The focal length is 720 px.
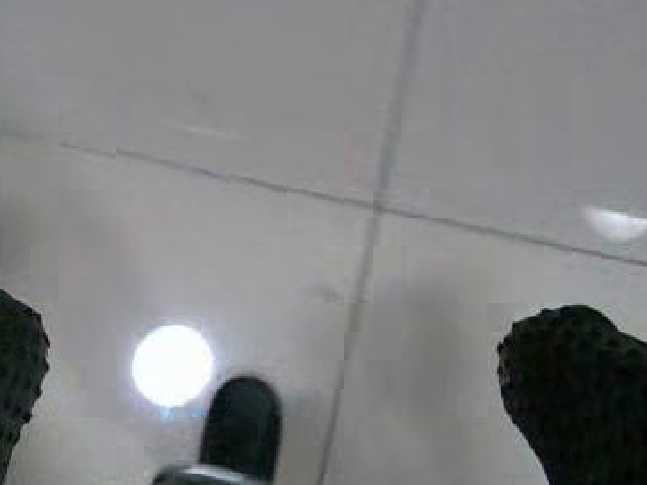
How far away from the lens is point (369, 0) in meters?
0.625

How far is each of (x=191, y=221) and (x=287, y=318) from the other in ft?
0.374

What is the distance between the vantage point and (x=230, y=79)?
0.616m

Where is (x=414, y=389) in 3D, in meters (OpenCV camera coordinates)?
(0.072, 0.119, 0.591)

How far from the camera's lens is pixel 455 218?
0.608 metres

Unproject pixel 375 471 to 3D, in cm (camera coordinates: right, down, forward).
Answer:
(4.1, 18.5, 58.3)

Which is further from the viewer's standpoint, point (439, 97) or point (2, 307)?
point (439, 97)

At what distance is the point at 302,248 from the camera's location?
1.979ft

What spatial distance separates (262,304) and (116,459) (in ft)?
0.587

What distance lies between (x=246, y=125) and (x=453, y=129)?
0.172 m

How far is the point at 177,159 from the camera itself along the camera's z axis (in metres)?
0.609

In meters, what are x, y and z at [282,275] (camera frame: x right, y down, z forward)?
(-0.035, 0.028, 0.601)

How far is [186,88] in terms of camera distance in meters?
0.614

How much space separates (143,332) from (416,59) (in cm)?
32.3

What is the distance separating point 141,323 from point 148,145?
153 millimetres

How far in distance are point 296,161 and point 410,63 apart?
12.5cm

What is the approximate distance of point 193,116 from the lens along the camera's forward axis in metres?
0.613

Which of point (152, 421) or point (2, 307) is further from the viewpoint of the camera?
point (152, 421)

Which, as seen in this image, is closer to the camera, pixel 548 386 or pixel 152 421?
pixel 548 386

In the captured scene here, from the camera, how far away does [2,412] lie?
8.1cm

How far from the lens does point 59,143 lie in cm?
60.2
